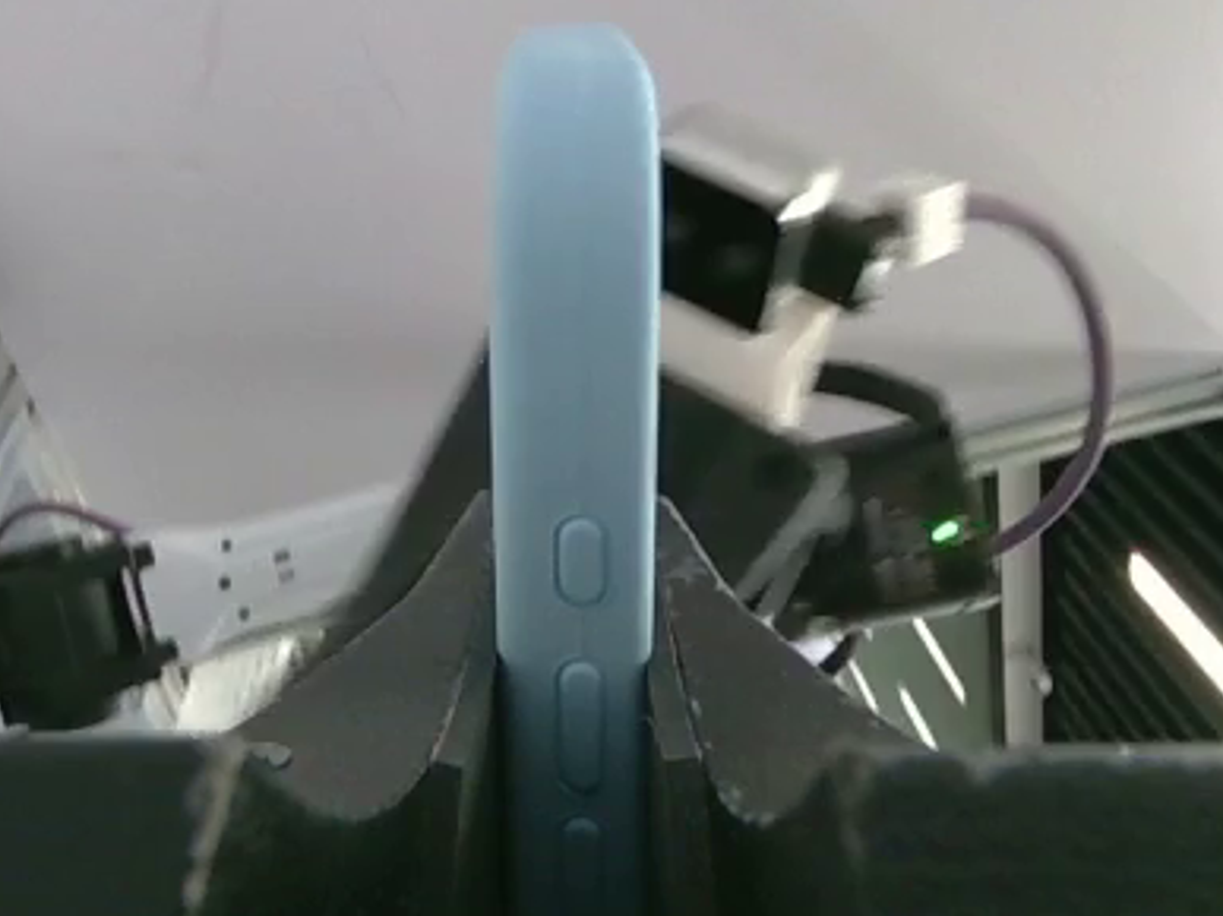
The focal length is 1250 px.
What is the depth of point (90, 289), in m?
0.836
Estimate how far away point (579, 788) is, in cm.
9.7
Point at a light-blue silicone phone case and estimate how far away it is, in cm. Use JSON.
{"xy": [579, 143], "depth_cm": 9.2}
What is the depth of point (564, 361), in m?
0.094
